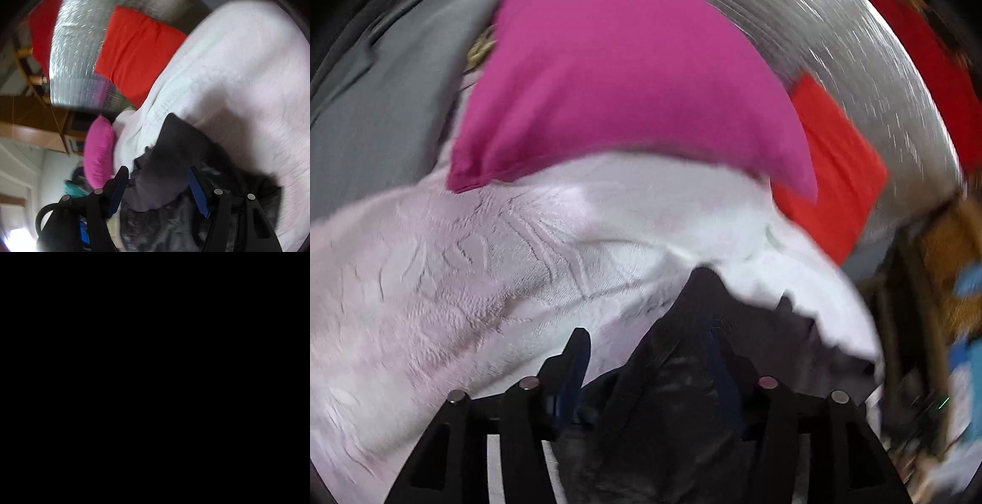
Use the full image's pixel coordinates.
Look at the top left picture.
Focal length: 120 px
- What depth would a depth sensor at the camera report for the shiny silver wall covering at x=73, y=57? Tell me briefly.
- That's 40.7 cm.
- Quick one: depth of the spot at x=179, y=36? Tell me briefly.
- Somewhere near 28.5 cm.
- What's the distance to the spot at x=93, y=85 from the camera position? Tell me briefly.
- 62.5 cm, roughly.
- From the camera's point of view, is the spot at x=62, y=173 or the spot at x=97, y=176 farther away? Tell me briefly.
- The spot at x=62, y=173 is further away.
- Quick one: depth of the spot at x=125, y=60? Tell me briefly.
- About 39.9 cm.
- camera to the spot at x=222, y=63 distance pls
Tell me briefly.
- The spot at x=222, y=63 sits about 15.8 cm away.
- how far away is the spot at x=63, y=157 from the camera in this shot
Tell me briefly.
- The spot at x=63, y=157 sits about 285.2 cm away.
